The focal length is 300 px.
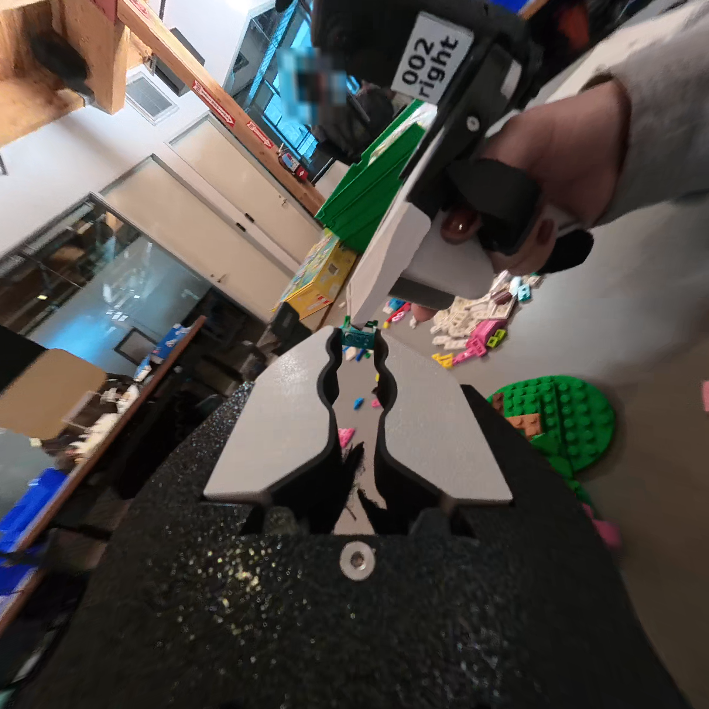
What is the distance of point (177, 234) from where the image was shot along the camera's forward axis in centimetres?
379.9

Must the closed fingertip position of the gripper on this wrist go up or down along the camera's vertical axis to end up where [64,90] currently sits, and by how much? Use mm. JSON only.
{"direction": "up", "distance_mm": 2810}

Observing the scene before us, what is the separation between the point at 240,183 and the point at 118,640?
544.2cm

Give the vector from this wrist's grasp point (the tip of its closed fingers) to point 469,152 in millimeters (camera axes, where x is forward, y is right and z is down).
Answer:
(-22, 47, -74)

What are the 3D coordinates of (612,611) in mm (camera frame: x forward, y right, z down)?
(47, 41, 41)

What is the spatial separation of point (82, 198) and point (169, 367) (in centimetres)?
311.2

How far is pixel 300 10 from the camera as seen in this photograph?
13.916 feet

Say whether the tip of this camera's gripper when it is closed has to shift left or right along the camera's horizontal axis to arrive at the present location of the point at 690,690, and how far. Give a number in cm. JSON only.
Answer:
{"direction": "right", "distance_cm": 11.4}

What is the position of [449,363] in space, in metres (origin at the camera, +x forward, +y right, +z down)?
(0.271, 0.087, 0.008)

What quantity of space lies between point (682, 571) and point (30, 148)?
194.47 inches

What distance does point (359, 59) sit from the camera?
0.162 meters

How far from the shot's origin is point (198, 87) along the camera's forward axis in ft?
9.631

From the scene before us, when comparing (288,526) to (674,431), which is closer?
(288,526)

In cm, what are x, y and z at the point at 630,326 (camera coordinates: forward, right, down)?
(18.3, 17.0, -1.7)

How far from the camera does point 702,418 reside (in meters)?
0.138

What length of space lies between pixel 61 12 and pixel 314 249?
14.437 feet

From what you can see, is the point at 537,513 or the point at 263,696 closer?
the point at 263,696

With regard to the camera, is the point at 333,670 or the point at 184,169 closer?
the point at 333,670

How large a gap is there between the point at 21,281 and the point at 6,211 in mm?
661

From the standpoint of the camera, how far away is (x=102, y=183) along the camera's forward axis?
334.0 cm

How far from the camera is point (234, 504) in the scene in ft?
0.203

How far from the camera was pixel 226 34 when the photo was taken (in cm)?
367.1

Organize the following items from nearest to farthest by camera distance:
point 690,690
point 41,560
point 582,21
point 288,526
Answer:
1. point 288,526
2. point 690,690
3. point 41,560
4. point 582,21

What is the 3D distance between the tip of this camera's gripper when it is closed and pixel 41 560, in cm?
166.6

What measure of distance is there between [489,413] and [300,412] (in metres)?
0.053

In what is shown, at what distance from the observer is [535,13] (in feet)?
3.883

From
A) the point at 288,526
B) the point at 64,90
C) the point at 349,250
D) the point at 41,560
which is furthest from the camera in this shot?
the point at 64,90
